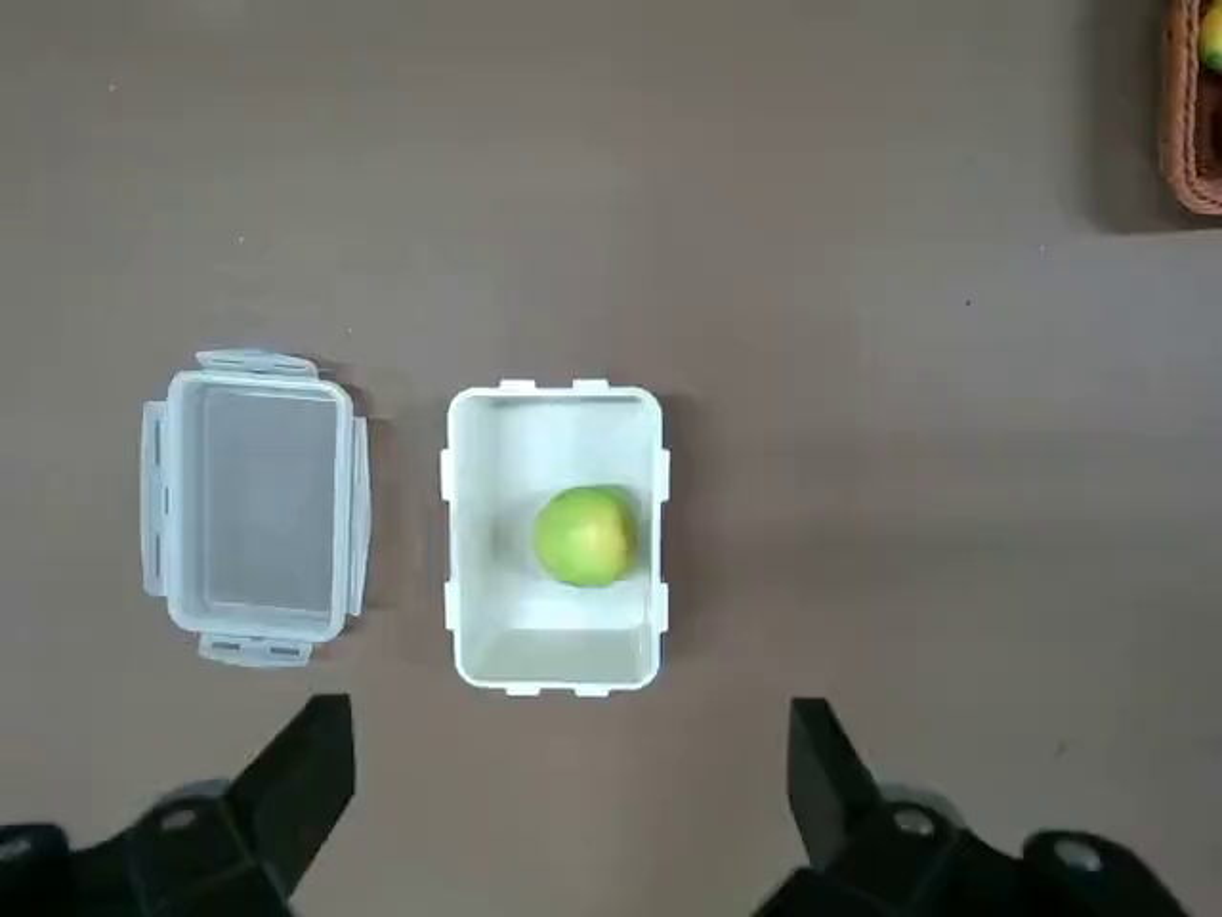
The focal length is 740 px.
- How far should the jaws open to grab the green apple near [585, 533]?
(1) 13.5 cm
(2) 5.2 cm
(3) 8.4 cm
- 3
- camera to the green apple near [585, 533] distance pls
(1) 26.8 cm
(2) 56.0 cm
- 2
